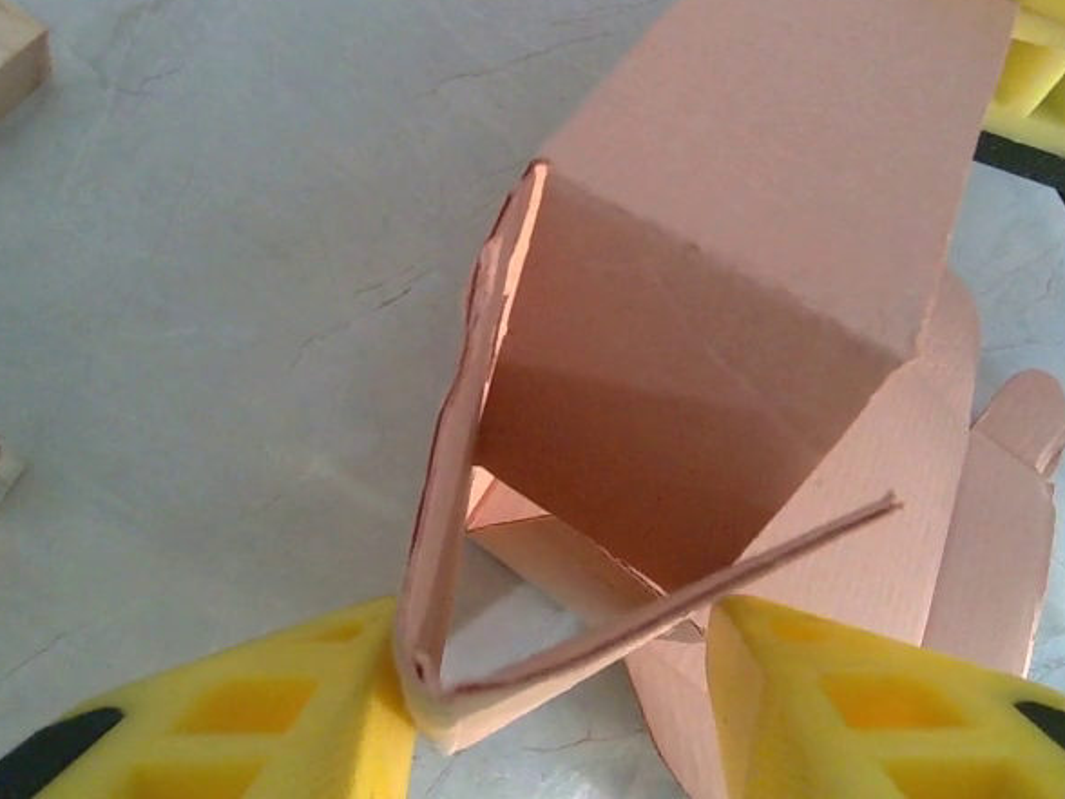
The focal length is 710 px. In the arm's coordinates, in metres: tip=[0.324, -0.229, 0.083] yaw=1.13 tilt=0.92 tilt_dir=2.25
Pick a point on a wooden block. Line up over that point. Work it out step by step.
Wooden block: pixel (20, 57)
Going straight down, the gripper lands at: (411, 630)
Offset right in the image: about -0.084 m
Offset up in the image: about 0.096 m
Image right, in the arm's axes = (cos(yaw), sin(yaw)) = (cos(1.13), sin(1.13)) = (0.427, 0.904)
Image up, in the arm's axes = (-sin(yaw), cos(yaw)) = (-0.904, 0.427)
Move = offset right * image right + offset up * image up = -0.084 * (0.427, 0.904) + 0.096 * (-0.904, 0.427) = (-0.123, -0.035) m
Goal = tip + move = (0.324, -0.229) + (-0.123, -0.035) = (0.201, -0.264) m
Distance to move = sqrt((-0.123)^2 + (-0.035)^2) = 0.128 m
Already lined up (within 0.02 m)? 0.128 >= 0.02, so no
